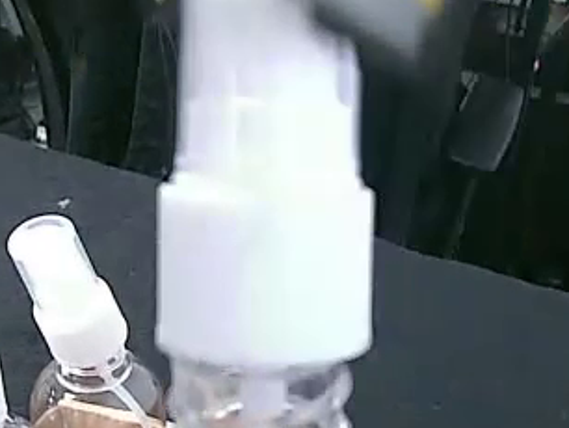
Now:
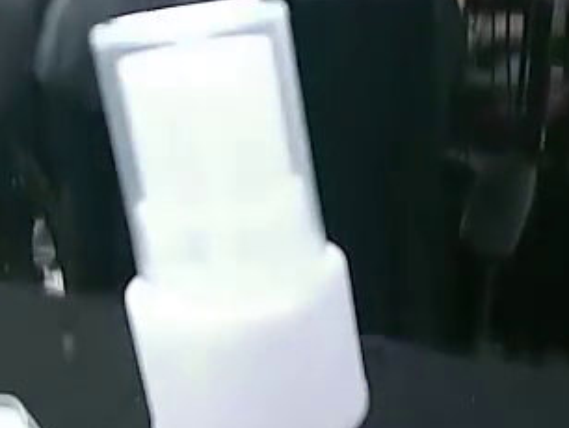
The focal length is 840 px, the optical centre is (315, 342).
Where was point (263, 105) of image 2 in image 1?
moved
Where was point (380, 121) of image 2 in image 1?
hidden
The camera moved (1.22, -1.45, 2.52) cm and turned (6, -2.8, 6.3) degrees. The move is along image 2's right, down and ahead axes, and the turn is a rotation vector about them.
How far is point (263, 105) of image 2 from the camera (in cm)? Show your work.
Same point in image 1: it moved, so can't triangulate
Estimated depth ~ 8.8 cm
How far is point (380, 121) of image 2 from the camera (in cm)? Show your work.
Same point in image 1: hidden, so can't triangulate
Estimated depth ~ 65.9 cm
